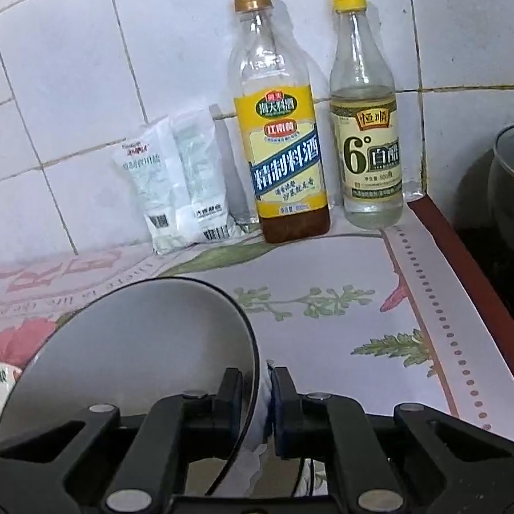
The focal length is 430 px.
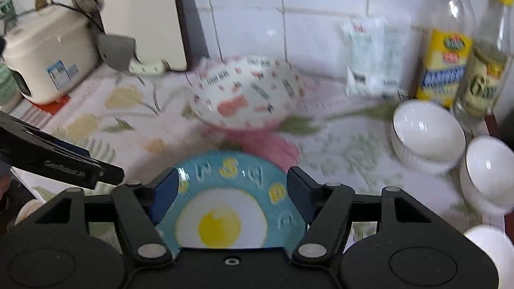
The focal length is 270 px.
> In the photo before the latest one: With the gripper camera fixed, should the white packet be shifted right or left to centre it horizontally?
right
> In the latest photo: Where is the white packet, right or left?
right
